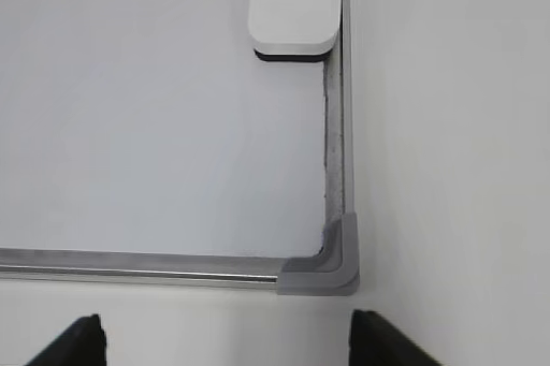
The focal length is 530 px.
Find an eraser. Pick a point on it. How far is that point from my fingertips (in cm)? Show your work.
Where the fingertips would meet: pixel (224, 348), depth ≈ 12.1 cm
Eraser: pixel (293, 23), depth ≈ 35.8 cm
Forward = object depth - fingertip depth = 35.8 - 12.1 = 23.7 cm
Right of the fingertips ≈ 4.5 cm
Down from the fingertips ≈ -17.1 cm
Total distance = sqrt(forward^2 + right^2 + down^2) = sqrt(23.7^2 + 4.5^2 + (-17.1)^2) = 29.6 cm
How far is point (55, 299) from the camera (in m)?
0.323
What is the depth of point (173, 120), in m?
0.356
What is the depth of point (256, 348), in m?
0.301
